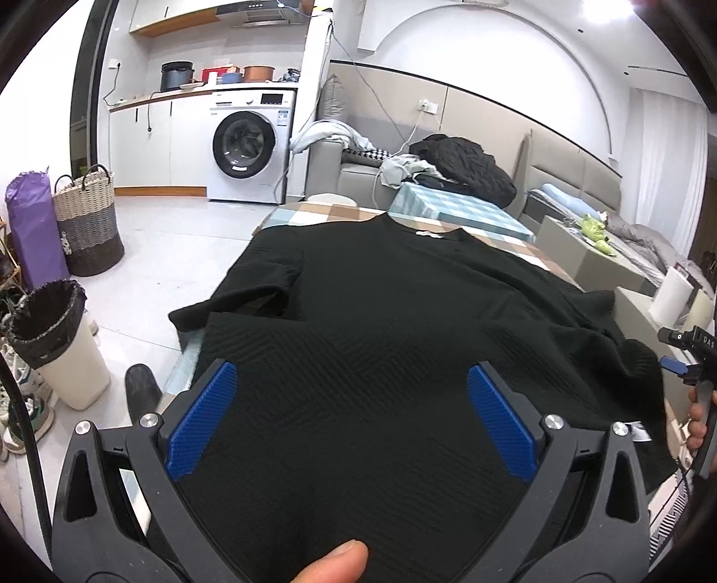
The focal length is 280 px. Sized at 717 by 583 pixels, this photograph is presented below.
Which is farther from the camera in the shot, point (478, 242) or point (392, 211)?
point (392, 211)

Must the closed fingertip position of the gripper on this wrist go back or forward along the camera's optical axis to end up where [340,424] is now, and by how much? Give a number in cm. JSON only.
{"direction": "forward", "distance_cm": 9.3}

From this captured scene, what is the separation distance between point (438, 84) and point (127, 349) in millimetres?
3087

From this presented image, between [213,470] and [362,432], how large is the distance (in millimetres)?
133

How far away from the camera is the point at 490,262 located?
1.926 feet

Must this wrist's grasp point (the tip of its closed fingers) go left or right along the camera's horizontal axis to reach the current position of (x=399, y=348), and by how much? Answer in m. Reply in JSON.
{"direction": "right", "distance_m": 0.056}

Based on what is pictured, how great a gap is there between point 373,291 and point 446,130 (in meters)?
2.653

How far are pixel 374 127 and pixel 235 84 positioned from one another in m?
1.314

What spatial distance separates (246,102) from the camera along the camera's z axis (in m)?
1.598

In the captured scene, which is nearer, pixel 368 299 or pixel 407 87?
pixel 368 299

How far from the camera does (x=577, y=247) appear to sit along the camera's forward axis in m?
0.763

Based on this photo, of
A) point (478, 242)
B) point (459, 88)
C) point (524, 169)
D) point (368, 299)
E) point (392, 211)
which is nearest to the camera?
point (368, 299)

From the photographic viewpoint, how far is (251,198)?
6.569 feet

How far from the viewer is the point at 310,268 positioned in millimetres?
438

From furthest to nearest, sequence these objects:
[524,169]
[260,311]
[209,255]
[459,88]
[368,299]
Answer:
1. [524,169]
2. [459,88]
3. [209,255]
4. [368,299]
5. [260,311]

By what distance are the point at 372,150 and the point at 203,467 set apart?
6.875 feet

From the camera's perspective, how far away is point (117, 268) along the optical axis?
1.140 metres

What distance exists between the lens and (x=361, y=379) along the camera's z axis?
10.13 inches

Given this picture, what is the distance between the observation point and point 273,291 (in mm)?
312

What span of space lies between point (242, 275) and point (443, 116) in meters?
2.740

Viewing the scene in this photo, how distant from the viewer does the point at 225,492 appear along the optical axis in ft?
0.489

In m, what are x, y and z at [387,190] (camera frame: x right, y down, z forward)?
(0.262, -0.587, 1.706)

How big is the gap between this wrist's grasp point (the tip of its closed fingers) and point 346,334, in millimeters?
161

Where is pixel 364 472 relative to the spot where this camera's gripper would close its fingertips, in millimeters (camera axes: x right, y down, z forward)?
(14, 122, 56)

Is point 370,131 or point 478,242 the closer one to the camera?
point 478,242

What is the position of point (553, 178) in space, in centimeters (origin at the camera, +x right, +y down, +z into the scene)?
(249.5, -125.2, 247.4)

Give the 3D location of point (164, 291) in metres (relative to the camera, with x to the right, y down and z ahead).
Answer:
(-0.860, 0.045, 1.095)
